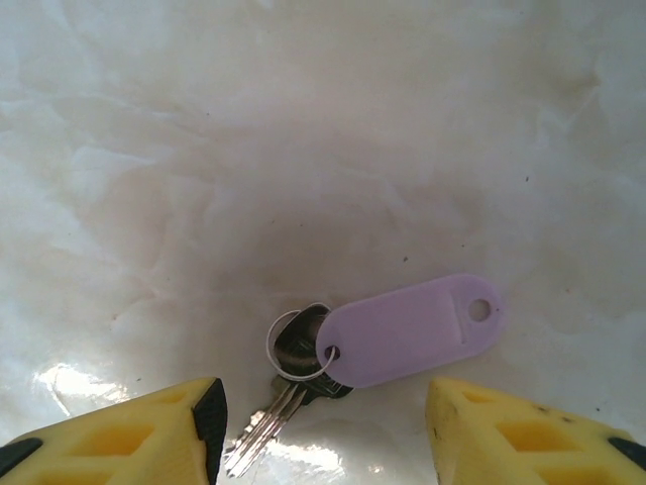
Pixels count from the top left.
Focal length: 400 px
depth at the counter at x=303, y=121 = 0.102 m
depth at the lilac-tagged key at x=288, y=379 = 0.105 m
the point at x=566, y=173 z distance from camera = 0.102 m
measured depth of the point at x=584, y=24 = 0.100 m
